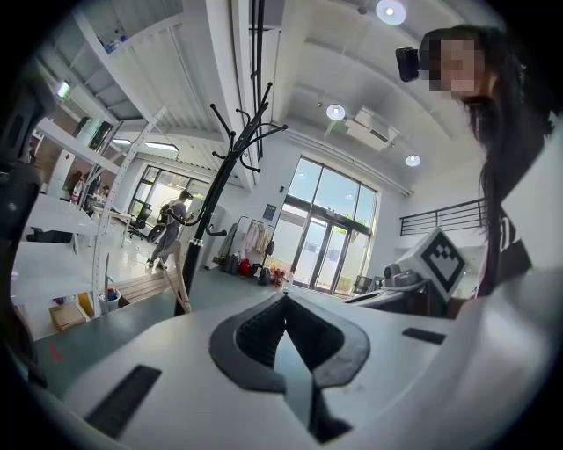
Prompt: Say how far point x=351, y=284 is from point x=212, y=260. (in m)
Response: About 4.757 m.

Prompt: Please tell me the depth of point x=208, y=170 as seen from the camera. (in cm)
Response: Roughly 396.0 cm.

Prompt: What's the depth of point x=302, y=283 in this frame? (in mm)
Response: I'd estimate 4146 mm.

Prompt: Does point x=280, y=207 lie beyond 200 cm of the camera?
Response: yes

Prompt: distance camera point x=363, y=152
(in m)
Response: 4.302 m.

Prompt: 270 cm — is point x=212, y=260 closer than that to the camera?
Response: no

